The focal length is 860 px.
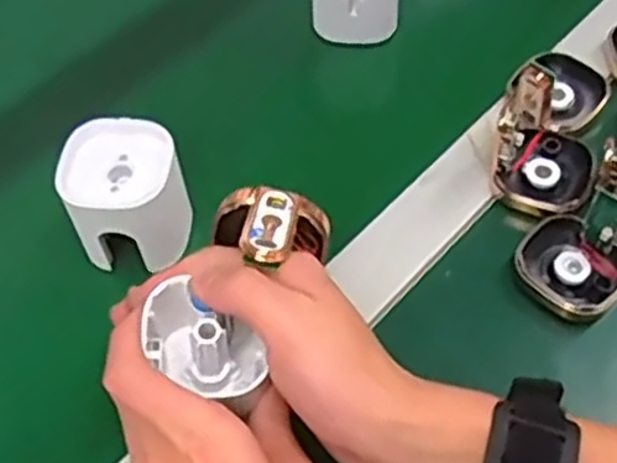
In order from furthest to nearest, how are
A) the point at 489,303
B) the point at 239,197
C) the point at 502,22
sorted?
the point at 502,22
the point at 489,303
the point at 239,197

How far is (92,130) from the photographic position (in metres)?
0.436

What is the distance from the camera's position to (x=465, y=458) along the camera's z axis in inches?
13.22

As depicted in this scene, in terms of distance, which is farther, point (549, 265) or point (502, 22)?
point (502, 22)

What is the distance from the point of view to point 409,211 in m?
0.469

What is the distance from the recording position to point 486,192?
476mm

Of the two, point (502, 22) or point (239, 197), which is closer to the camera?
point (239, 197)

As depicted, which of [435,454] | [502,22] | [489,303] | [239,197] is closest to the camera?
[435,454]

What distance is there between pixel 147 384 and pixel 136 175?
0.427 ft

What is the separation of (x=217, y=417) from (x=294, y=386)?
3.2 centimetres

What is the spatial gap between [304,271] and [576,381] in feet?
0.496

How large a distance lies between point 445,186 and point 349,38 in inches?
5.09

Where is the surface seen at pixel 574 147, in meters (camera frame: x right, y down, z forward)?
(0.150, -0.047, 0.479)

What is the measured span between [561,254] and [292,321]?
17.7 cm

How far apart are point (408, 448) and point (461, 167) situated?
0.649 feet

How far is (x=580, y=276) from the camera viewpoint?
1.439 feet

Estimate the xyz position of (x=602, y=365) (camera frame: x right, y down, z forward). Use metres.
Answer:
(0.144, 0.066, 0.417)

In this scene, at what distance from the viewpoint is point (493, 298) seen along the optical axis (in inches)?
17.31

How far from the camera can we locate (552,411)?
34.1 centimetres

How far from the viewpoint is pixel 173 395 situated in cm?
34.1

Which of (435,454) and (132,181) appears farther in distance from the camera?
(132,181)

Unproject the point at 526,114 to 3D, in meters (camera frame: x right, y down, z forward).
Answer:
(0.126, -0.067, 0.490)

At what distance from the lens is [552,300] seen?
0.434 metres
